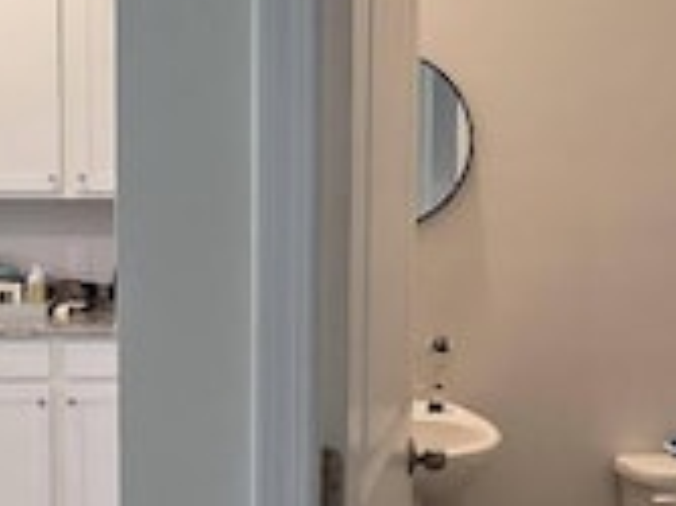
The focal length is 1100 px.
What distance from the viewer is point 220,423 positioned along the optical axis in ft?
3.84

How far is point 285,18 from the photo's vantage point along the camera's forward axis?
1.12m

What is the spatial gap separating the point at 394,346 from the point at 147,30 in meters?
0.71

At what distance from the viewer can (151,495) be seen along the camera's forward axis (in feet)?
3.86

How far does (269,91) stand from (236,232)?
0.15m

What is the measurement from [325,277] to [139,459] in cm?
28

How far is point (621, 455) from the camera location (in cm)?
267

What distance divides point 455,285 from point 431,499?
1.68 ft

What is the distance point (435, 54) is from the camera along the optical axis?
2.62 m

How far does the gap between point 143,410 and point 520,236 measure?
1.63m

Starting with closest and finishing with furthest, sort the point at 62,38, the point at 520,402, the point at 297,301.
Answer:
the point at 297,301 < the point at 520,402 < the point at 62,38

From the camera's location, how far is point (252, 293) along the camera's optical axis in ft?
3.77

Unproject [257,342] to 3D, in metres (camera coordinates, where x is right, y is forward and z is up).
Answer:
(-0.08, 1.14, -0.09)

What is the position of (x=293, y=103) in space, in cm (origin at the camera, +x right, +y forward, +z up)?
(-5, 112, 15)

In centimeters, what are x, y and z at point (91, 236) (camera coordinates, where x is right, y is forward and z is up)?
(-98, 439, 6)

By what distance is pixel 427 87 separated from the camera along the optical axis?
8.59 feet

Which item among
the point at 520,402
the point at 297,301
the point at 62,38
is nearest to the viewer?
the point at 297,301

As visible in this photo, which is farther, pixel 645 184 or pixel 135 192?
pixel 645 184

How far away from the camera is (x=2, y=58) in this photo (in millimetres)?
4041

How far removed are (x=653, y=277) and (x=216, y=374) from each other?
1763mm

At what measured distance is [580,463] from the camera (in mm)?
2682

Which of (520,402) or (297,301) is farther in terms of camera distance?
(520,402)
